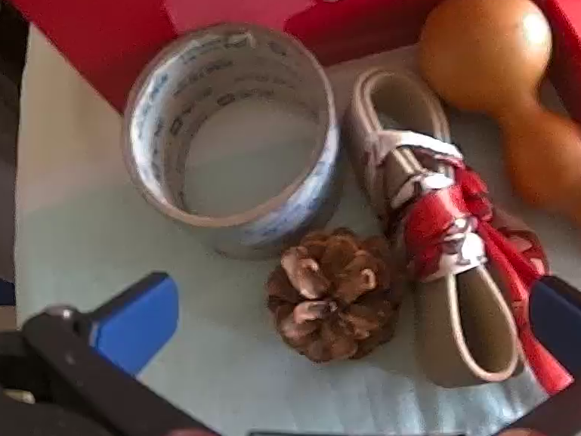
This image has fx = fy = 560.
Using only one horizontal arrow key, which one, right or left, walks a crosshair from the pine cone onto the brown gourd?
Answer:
right
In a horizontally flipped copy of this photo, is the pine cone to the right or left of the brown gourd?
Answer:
right
